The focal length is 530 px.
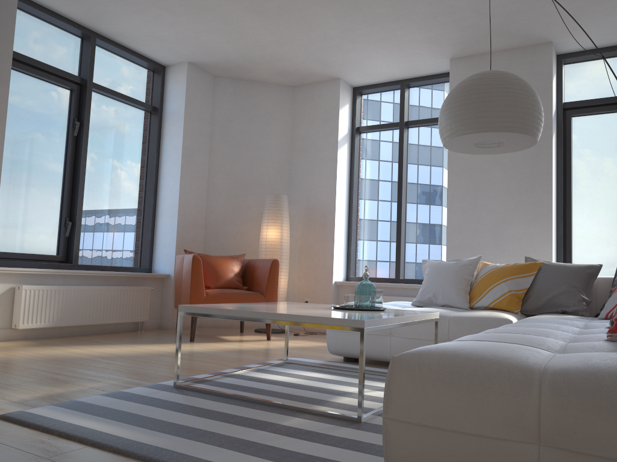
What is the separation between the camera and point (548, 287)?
3901 mm

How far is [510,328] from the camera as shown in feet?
7.74

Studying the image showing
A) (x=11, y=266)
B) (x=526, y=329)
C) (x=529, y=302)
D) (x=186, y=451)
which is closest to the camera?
(x=186, y=451)

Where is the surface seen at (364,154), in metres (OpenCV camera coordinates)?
(0.69, -0.95, 6.59)

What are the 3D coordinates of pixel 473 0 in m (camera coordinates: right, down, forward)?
(1.38, -1.94, 4.48)

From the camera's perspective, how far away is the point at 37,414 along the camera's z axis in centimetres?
220

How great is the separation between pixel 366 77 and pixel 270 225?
2091 millimetres

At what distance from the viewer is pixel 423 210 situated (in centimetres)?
614

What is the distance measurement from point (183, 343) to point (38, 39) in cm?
313

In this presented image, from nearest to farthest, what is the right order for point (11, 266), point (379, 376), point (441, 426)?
point (441, 426) < point (379, 376) < point (11, 266)

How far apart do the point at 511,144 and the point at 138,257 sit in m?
4.27

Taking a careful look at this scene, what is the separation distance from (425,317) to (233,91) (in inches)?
172

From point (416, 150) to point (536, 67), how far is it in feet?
5.12

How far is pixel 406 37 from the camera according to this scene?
5.22m

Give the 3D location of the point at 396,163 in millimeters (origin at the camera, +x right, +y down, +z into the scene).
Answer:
(1051, -800, 6364)

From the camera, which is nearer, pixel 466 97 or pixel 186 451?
pixel 186 451

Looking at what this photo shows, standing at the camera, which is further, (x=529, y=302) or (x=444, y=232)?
(x=444, y=232)

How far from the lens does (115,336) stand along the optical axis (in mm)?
4988

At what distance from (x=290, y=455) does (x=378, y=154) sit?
5053 mm

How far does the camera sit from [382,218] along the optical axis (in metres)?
6.39

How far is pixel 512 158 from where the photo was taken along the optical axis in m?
5.25

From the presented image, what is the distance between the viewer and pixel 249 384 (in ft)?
9.81
